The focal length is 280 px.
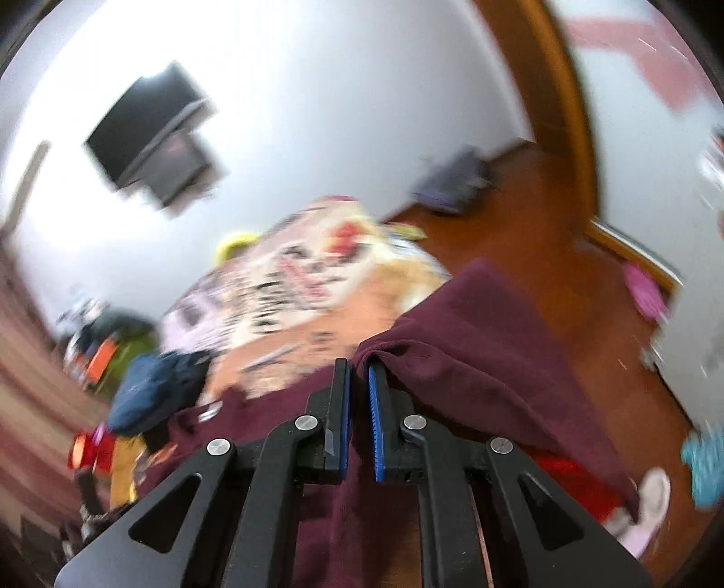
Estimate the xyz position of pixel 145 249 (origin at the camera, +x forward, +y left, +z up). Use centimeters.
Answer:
(137.0, 129.1, 31.9)

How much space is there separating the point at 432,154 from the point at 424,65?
590 millimetres

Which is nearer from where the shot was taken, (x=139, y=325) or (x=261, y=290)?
(x=261, y=290)

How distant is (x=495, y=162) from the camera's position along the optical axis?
1.610 metres

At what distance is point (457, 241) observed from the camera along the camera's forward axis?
127.0cm

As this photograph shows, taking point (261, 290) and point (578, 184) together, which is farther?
point (578, 184)

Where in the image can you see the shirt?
[475, 358]

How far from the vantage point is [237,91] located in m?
1.058

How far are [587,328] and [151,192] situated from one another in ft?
6.634

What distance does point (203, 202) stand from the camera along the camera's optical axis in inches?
52.95

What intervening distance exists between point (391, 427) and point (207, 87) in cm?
166.3

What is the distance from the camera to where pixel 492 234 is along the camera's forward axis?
1171mm

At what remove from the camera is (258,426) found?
1.195 feet

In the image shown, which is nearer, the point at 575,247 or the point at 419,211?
the point at 575,247

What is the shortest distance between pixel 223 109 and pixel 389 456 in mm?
1618

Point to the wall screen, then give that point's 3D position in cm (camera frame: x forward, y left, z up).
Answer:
(150, 131), at (96.9, 106.7, 88.7)

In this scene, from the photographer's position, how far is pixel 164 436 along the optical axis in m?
0.480

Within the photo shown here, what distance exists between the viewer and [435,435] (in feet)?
0.230

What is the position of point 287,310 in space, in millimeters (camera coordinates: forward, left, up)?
(595, 142, -22)
